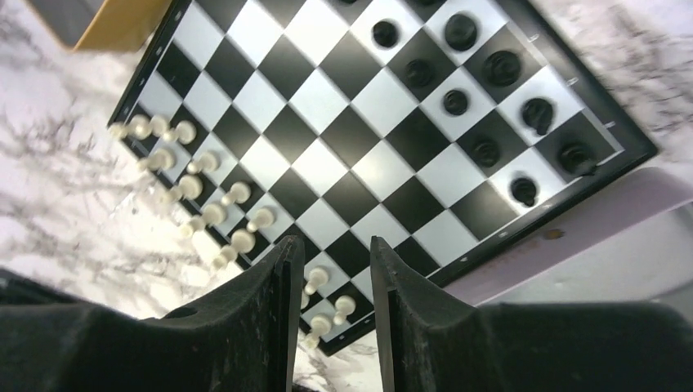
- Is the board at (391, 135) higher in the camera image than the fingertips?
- Yes
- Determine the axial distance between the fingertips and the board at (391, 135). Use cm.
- About 9.9 cm
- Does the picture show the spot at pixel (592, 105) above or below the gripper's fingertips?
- Above
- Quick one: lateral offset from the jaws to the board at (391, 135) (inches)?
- Right: 1.3 in
